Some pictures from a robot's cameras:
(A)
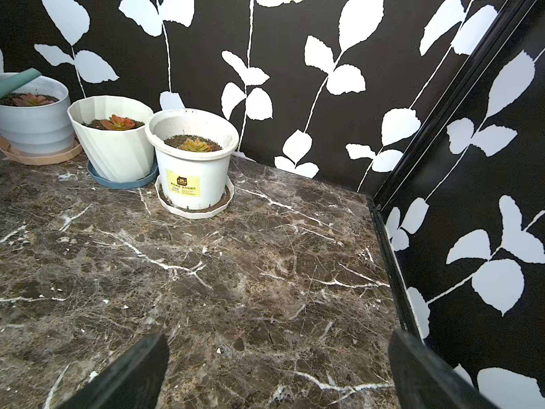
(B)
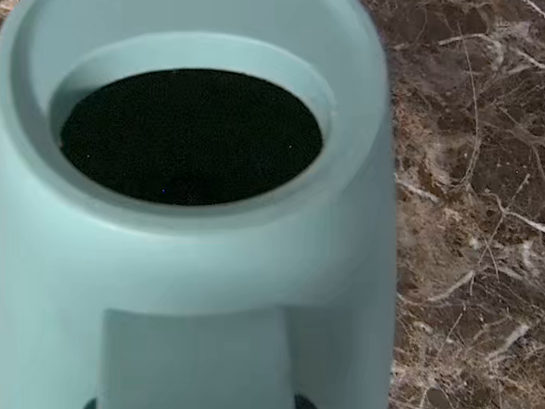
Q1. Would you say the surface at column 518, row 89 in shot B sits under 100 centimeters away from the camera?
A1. Yes

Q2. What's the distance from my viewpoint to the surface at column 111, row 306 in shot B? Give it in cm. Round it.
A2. The surface at column 111, row 306 in shot B sits about 8 centimeters away.

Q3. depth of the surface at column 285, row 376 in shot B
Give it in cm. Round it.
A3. About 8 centimeters.

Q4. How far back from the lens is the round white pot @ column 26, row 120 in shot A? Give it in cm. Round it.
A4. Roughly 42 centimeters.

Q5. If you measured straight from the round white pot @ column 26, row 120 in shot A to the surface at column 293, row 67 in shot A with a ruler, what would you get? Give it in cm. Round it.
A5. 53 centimeters

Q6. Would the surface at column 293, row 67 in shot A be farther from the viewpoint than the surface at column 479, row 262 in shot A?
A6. Yes

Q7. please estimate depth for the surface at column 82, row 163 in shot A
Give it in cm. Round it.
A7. Around 51 centimeters.

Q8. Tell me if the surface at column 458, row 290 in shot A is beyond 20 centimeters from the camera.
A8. Yes

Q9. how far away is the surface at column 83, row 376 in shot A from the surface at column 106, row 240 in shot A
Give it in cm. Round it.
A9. I'd say 19 centimeters.

